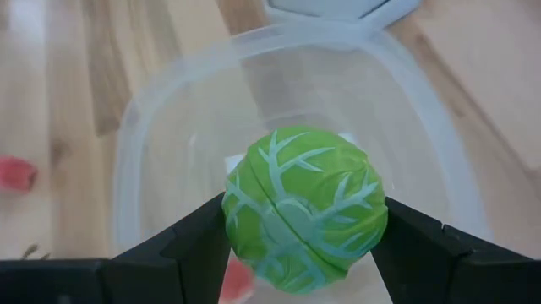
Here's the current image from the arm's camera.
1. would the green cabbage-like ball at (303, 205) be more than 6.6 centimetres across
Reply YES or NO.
NO.
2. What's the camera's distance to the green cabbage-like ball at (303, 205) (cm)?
7.5 centimetres.
